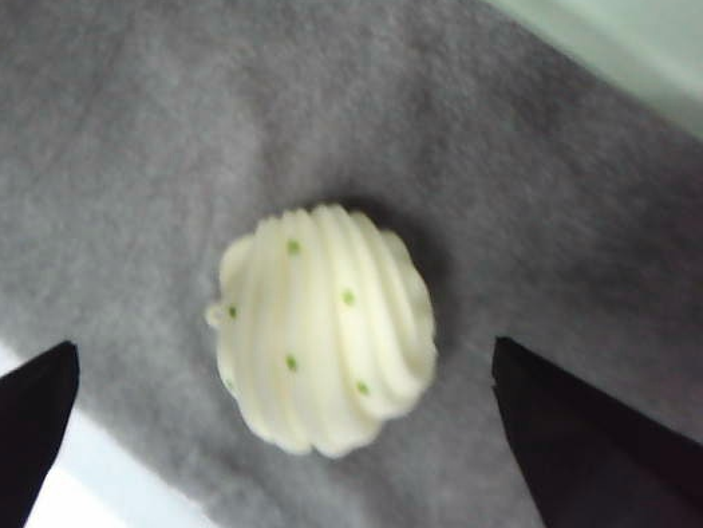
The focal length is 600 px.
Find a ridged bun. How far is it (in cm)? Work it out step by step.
Position in the image: (328, 327)
Opposite edges: (267, 219), (375, 436)
Size in the image = sqrt((375 - 267)**2 + (436 - 219)**2) = 242 px
Physical size ~ 5.7 cm
Distance = focal length * physical size / size in the image = 600 * 5.7 / 242 = 14.1 cm
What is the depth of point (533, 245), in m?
0.149
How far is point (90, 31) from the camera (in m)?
0.169
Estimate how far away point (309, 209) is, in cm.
16.0
